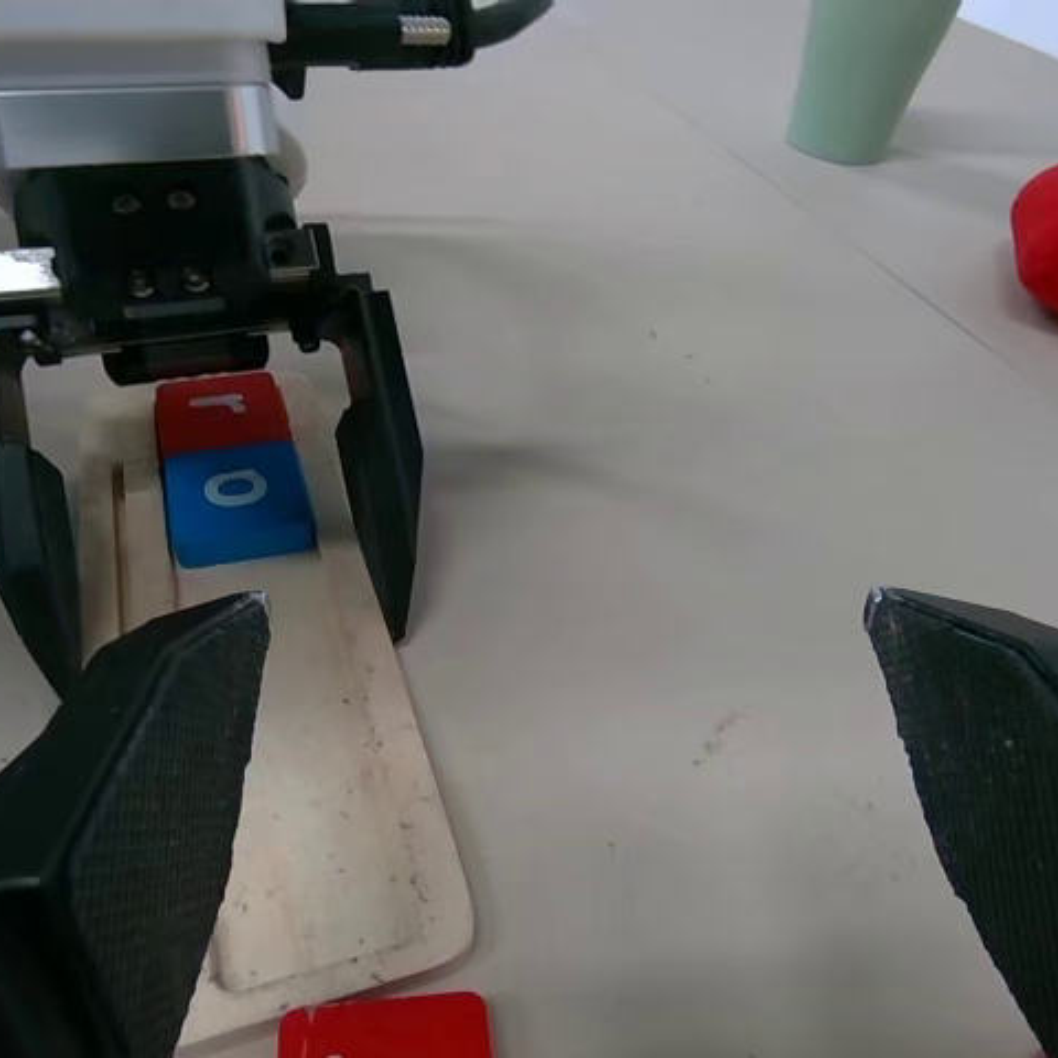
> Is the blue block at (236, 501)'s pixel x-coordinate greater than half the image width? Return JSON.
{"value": "no"}
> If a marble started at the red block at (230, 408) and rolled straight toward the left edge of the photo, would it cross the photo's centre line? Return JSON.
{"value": "no"}
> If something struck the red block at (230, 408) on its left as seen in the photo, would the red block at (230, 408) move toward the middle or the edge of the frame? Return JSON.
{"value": "the middle"}
